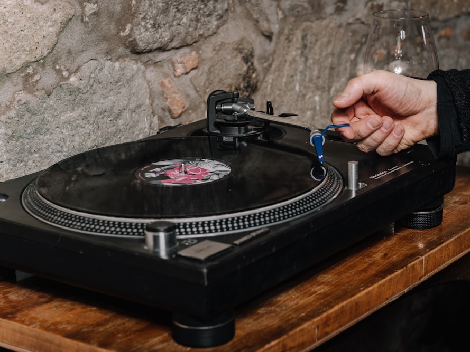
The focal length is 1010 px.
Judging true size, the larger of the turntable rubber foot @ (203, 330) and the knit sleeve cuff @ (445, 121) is the knit sleeve cuff.
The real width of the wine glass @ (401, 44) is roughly 9.4 centimetres.
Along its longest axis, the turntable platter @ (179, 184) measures 31.8 centimetres.
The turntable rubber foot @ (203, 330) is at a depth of 92.0 centimetres.
